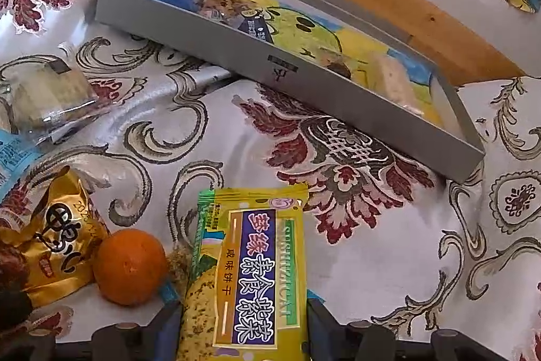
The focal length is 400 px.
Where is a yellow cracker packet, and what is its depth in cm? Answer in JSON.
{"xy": [243, 330], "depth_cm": 13.3}
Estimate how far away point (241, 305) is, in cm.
14.1
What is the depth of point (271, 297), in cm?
14.2
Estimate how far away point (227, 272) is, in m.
0.152
